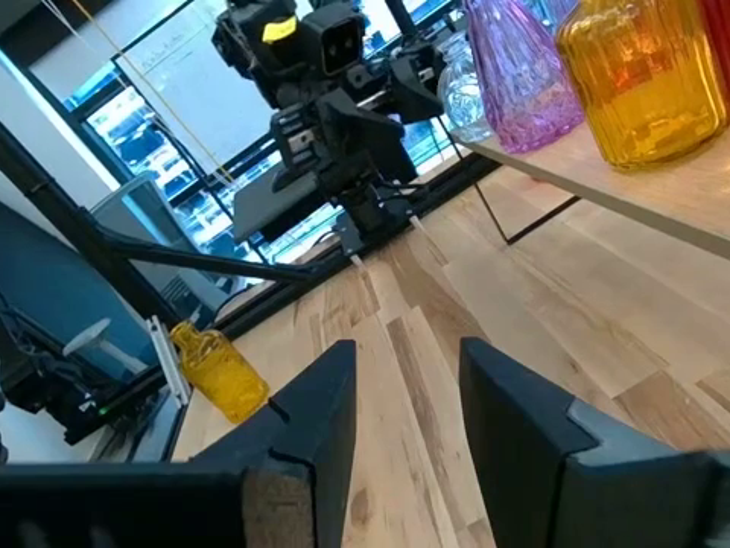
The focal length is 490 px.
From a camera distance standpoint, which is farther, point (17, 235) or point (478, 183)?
point (17, 235)

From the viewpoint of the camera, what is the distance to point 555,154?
32.1 centimetres

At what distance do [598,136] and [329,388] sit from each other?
0.774ft

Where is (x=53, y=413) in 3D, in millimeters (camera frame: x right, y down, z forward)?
(-527, 236, 825)

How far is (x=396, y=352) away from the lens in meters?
0.516

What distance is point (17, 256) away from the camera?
9.720 ft

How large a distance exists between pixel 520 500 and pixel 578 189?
24.4cm

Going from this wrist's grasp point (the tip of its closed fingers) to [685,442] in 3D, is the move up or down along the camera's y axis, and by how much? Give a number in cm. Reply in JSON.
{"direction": "down", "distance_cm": 7.7}

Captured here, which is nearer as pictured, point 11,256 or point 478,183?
point 478,183

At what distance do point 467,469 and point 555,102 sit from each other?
259 mm

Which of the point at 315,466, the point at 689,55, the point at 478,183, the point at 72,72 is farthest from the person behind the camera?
the point at 72,72

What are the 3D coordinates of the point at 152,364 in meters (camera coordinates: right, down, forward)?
(-0.381, 0.163, 0.882)

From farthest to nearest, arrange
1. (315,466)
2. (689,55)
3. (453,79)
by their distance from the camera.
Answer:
1. (453,79)
2. (689,55)
3. (315,466)

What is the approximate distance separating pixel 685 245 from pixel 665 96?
222mm

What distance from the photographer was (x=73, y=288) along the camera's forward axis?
3.080 metres

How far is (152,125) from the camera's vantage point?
3367mm

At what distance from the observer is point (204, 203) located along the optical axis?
354.8cm

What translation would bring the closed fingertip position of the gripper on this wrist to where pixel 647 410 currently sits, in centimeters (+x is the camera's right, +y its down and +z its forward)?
(16.7, 6.7, 19.9)

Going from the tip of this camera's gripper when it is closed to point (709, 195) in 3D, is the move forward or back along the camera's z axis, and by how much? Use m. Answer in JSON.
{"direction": "forward", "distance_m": 0.096}

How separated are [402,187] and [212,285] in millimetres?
1367

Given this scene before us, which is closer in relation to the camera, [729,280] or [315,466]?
[315,466]

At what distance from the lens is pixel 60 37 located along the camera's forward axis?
3179mm

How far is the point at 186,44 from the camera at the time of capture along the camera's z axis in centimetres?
316.6

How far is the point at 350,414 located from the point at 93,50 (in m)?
3.888

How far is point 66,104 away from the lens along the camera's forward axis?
3343mm

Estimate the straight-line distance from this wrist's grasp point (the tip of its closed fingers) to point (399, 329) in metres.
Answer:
0.441

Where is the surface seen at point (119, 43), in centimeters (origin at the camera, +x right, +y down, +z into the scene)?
(-160.1, -150.1, 319.0)
